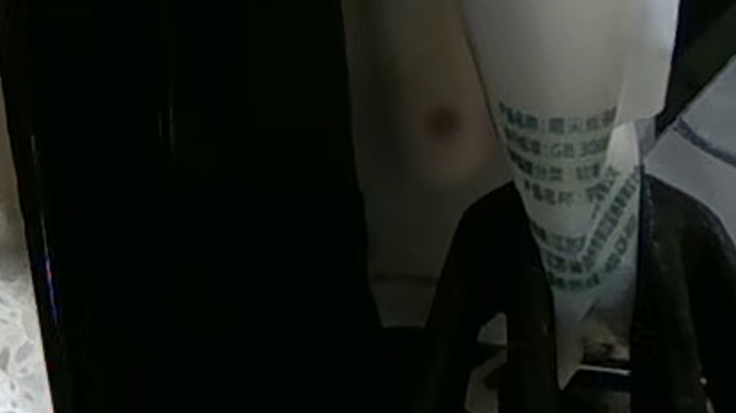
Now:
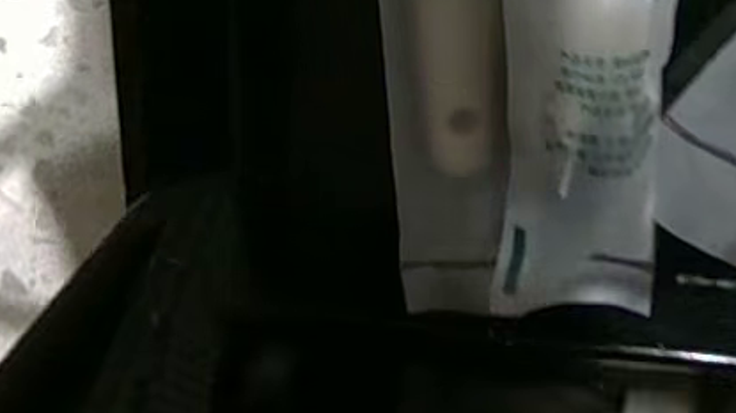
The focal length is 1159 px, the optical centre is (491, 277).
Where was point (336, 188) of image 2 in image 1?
[291, 185]
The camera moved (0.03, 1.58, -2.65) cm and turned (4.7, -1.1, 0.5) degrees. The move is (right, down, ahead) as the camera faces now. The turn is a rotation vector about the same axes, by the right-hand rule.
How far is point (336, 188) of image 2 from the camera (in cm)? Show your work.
Match in image 1: (291, 185)
Lens distortion: small
Corrected for the turn = (291, 185) rotated by (-4.7, 1.1, -0.5) degrees = (314, 282)
Disparity in y = 282 − 188 = 94 px
Pixels from centre = 282 − 277 = 5 px
Depth = (focal length × move down − pixels from centre × move ahead) / disparity = (1159 × 1.58 − 5 × (-2.65)) / 94 = (1831.22 − (-13.25)) / 94 = 1844.47 / 94 = 19.6 cm
